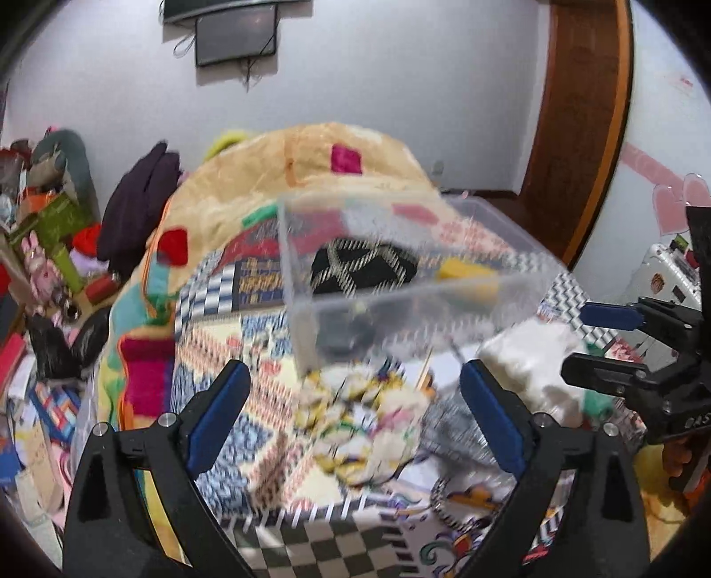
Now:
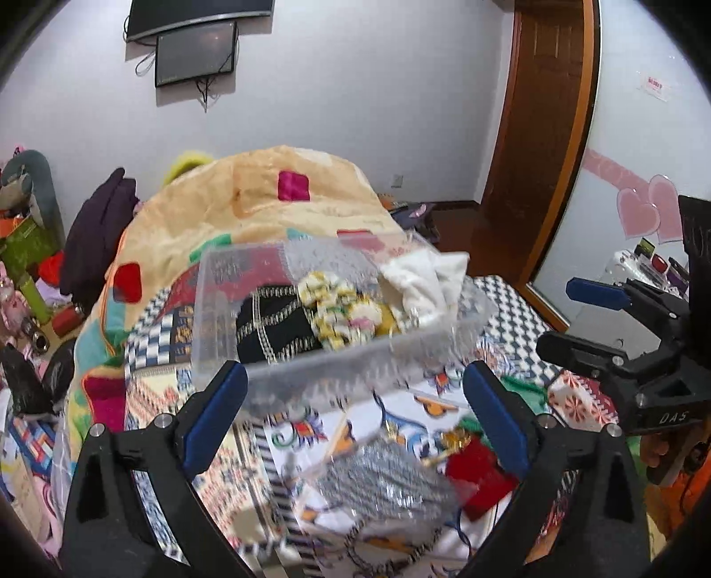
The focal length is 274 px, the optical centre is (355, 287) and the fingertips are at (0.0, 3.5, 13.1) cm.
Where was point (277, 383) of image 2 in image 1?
[359, 324]
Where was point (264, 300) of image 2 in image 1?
[338, 251]
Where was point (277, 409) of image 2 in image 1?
[357, 355]
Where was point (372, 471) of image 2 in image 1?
[466, 417]
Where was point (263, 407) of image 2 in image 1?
[342, 352]
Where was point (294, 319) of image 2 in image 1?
[375, 265]
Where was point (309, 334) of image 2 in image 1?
[394, 277]
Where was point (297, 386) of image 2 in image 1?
[379, 332]
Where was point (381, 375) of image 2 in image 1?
[456, 328]
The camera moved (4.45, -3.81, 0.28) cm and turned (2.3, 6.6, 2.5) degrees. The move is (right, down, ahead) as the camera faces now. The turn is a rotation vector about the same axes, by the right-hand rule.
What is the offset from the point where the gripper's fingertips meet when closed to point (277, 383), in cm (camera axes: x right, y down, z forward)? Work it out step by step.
Same point in image 1: (359, 324)
Lens distortion: too large to triangulate
Depth ≈ 16.7 cm
Right of the camera ≈ -5.2 cm
Down from the camera ≈ 6.3 cm
From the fingertips = (right, down, depth) − fingertips = (-5.2, 6.3, 16.7) − (0.0, 3.5, 13.1) = (-5.2, 2.8, 3.6) cm
Between the fingers? no
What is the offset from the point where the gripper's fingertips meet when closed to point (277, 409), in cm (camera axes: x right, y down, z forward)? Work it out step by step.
Same point in image 1: (357, 355)
Lens distortion: too large to triangulate
Depth ≈ 19.5 cm
Right of the camera ≈ -6.2 cm
Down from the camera ≈ 9.7 cm
From the fingertips = (right, down, depth) − fingertips = (-6.2, 9.7, 19.5) − (0.0, 3.5, 13.1) = (-6.2, 6.2, 6.4) cm
Between the fingers? no
